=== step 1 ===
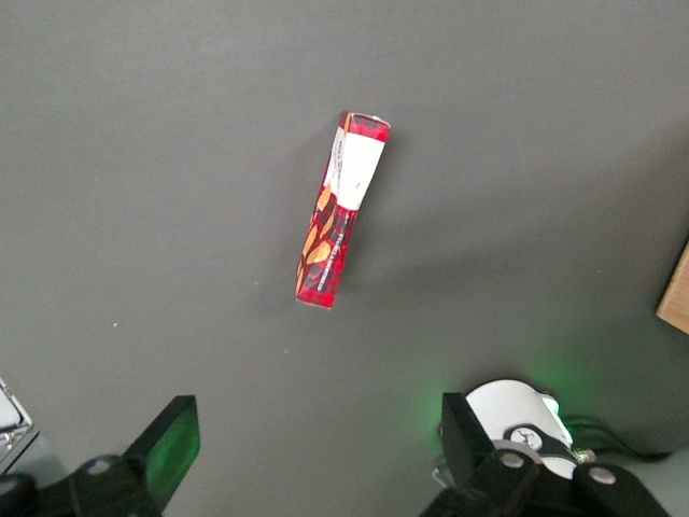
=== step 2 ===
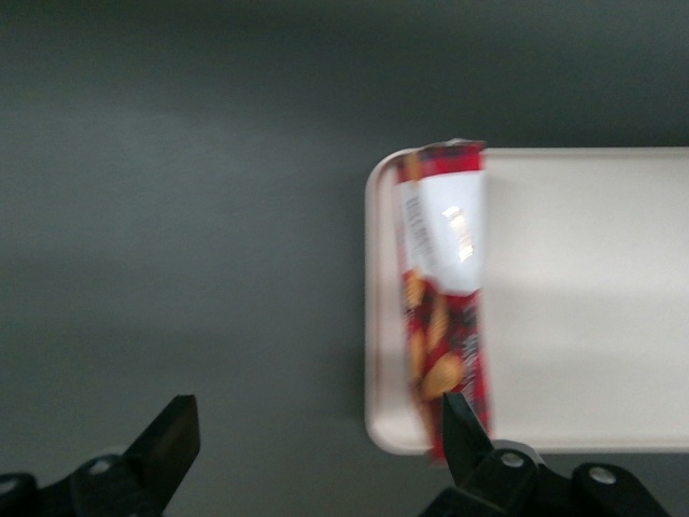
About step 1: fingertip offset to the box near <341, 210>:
right: 1 cm, then up: 6 cm, then forward: 28 cm
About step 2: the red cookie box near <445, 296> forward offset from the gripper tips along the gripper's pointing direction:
11 cm
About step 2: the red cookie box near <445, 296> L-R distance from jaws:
right: 8 cm
